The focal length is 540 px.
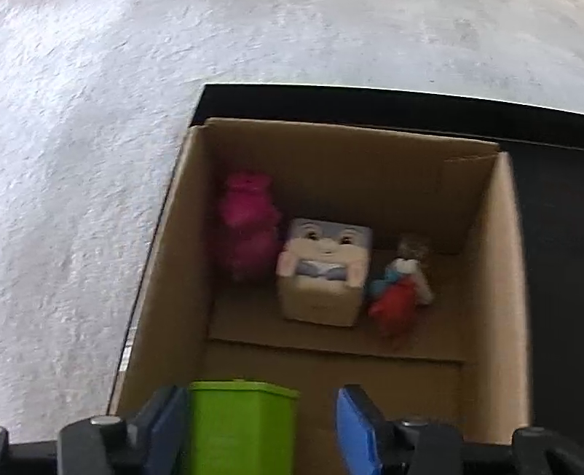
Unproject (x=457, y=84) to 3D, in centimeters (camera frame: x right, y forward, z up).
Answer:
(13.5, 41.3, 12.4)

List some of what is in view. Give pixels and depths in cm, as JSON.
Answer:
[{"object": "red doll", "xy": [400, 291], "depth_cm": 26.1}, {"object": "brown cardboard box", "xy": [513, 291], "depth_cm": 20.5}, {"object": "pink plush toy", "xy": [245, 226], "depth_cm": 25.5}, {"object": "face-printed cube", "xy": [325, 277], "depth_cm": 25.2}, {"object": "green plastic cube", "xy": [239, 437], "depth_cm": 20.5}]

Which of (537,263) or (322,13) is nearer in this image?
(537,263)

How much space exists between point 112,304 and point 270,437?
140mm

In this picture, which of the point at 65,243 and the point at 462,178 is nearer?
the point at 462,178

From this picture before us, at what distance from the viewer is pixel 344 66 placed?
1.408 ft

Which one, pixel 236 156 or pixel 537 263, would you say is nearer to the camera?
pixel 236 156

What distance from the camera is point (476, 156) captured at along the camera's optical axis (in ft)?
0.787

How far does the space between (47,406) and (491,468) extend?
253 mm

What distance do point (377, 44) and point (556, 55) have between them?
16.8 centimetres

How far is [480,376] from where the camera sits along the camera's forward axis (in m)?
0.230

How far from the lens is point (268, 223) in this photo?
10.38 inches

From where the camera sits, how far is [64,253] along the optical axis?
32.4 centimetres

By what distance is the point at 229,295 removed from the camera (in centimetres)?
29.0

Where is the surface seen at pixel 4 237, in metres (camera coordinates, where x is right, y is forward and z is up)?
(-0.196, 0.335, 0.002)

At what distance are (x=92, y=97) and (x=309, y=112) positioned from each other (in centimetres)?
18.6

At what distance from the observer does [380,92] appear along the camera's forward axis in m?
0.349

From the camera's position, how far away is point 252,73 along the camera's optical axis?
430 mm
